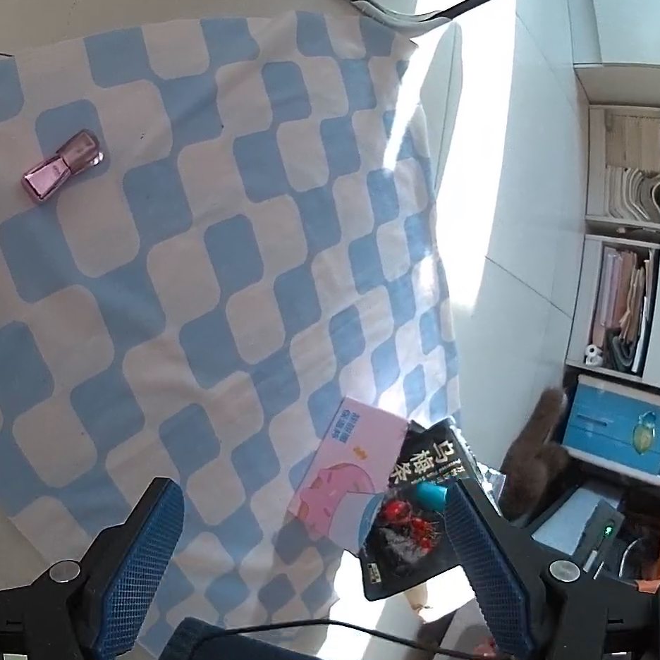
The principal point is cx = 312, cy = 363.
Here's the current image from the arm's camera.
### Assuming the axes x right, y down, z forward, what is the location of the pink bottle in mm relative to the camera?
(-158, -130, 223)

